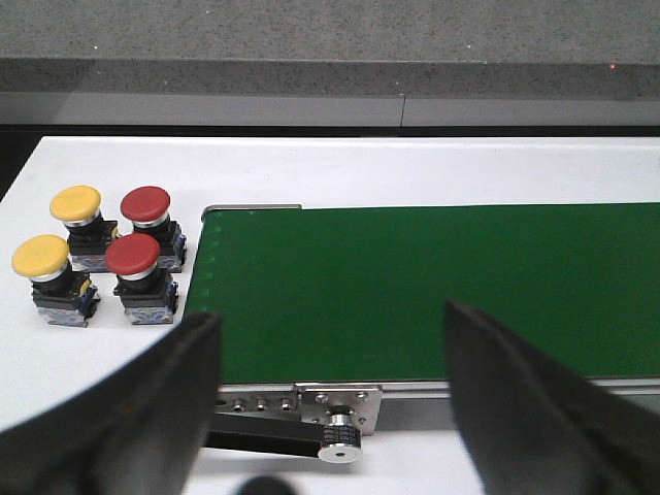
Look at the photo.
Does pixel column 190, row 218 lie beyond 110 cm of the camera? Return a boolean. False
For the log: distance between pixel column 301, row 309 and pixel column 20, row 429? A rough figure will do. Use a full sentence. The Euclidean distance from pixel column 301, row 309 to pixel column 20, row 429 measures 28 cm.
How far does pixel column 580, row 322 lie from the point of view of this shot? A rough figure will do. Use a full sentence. From the lens, pixel column 580, row 322 is about 33 cm away.
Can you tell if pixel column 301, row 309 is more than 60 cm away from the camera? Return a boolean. False
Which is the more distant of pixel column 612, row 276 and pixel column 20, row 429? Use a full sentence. Comparing pixel column 20, row 429 and pixel column 612, row 276, the more distant object is pixel column 612, row 276.
